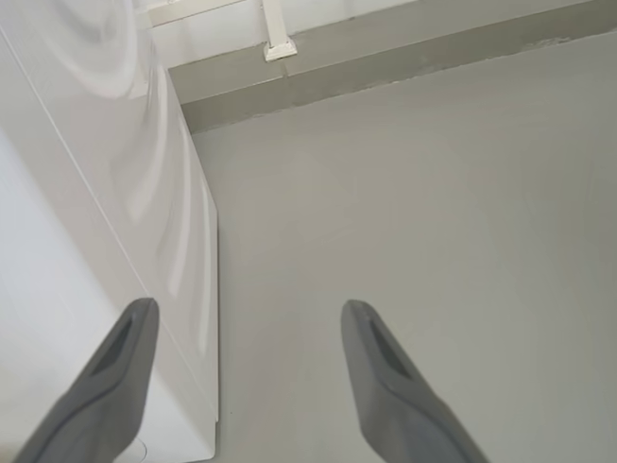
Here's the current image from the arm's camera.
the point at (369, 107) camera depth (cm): 103.8
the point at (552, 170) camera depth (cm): 77.4
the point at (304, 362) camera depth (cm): 55.7
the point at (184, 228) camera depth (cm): 53.1
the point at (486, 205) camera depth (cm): 73.2
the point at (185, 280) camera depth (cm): 48.6
